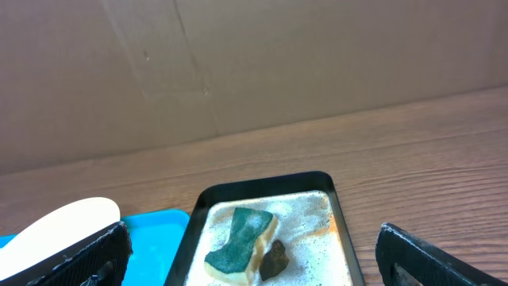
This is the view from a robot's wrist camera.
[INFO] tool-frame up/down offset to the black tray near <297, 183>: 5 inches down.
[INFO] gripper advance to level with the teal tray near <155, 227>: 9 inches.
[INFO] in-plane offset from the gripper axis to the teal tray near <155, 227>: 6 inches to the left, 8 inches down.
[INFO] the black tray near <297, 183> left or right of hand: Right.
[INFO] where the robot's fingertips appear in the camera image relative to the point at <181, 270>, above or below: Above.
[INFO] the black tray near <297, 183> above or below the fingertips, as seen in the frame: Above.
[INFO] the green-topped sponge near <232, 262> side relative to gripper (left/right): Left.
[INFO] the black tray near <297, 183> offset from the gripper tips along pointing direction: 9 inches.
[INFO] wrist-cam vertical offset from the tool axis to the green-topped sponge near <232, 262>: 6 inches down.
